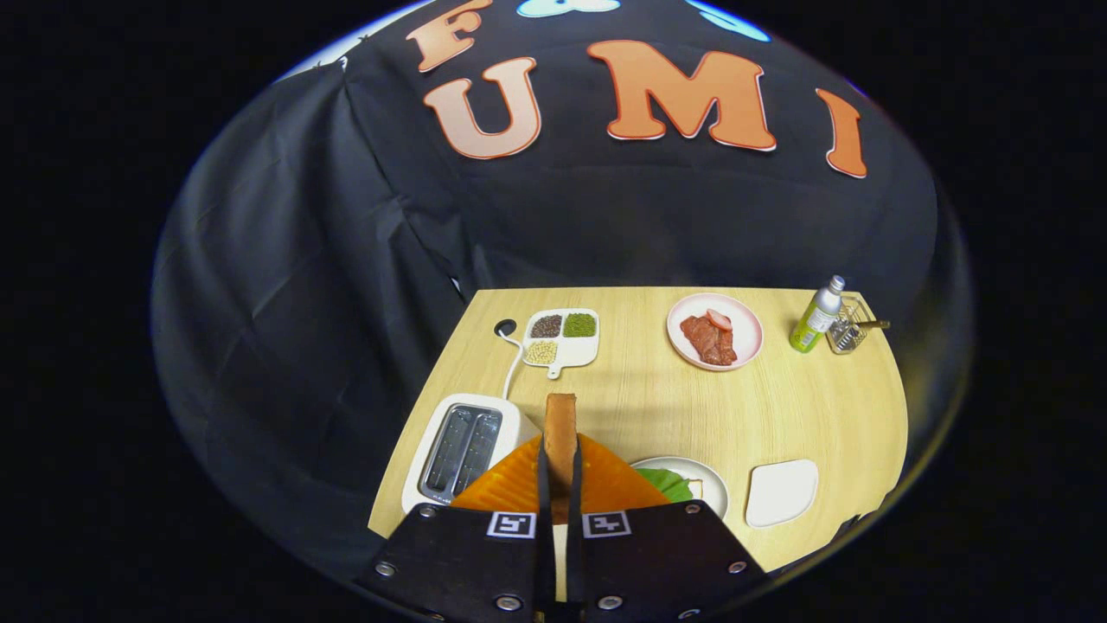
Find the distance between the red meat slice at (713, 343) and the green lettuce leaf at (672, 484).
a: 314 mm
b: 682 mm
a: 314 mm
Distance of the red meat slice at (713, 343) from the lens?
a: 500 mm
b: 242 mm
a: 500 mm
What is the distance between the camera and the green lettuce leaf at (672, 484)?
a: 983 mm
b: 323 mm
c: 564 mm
b: 323 mm
